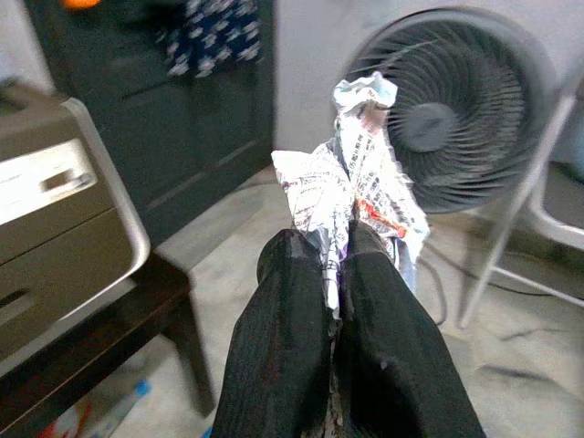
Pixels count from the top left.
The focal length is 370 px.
What's the depth of the spot at <413, 131> in this frame (millimeters)?
About 486 mm.

Tell me if the spot at <474, 58> is nearer to the camera than 620 mm.
Yes.

camera to the spot at <242, 41> distance pls
Report lengths in millimeters.
About 1083 mm.

Checking: how far is the spot at <270, 280> from my camera right now (millimeters)?
About 72 mm.

Please give distance of the spot at <270, 280> from the spot at <75, 378>. Report lengths in millimeters.
About 483 mm.

Please compute the straight-line distance between the spot at <413, 131> and the spot at <242, 41>. Report lengths in millimeters.
About 782 mm.

